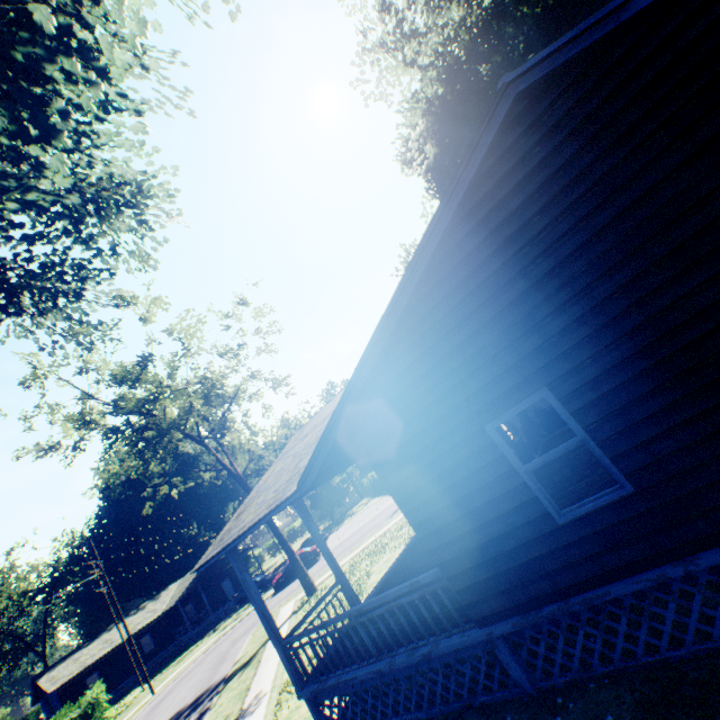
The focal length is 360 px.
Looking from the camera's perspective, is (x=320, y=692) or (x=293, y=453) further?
(x=293, y=453)

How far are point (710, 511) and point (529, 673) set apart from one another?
11.7 feet

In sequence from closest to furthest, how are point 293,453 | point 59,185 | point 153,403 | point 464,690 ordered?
point 464,690 → point 293,453 → point 59,185 → point 153,403

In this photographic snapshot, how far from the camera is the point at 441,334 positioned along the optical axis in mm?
5512

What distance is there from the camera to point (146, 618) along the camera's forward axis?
40750mm

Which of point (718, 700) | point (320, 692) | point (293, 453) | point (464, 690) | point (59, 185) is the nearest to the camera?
point (718, 700)

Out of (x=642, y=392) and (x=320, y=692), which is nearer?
(x=642, y=392)

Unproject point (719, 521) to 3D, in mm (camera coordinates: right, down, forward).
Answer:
(4072, 1829, 4078)

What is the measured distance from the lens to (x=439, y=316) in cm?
550

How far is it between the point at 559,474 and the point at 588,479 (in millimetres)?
1583

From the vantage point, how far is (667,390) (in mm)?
4203

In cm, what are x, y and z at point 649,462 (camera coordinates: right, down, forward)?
(350, 124, 435)

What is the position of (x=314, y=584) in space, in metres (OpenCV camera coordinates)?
(-2.75, 13.57, 21.77)

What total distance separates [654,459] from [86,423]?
77.4 ft

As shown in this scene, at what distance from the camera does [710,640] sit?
14.3 feet

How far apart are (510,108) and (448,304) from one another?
2494 millimetres

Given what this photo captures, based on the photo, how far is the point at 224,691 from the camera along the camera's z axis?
49.7 feet

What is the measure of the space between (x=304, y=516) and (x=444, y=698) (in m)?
5.47

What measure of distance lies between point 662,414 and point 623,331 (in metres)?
1.06

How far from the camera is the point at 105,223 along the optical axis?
1961 centimetres

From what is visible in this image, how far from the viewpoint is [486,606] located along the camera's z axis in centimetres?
555

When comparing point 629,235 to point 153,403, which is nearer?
point 629,235

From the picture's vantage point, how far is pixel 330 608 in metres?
16.3
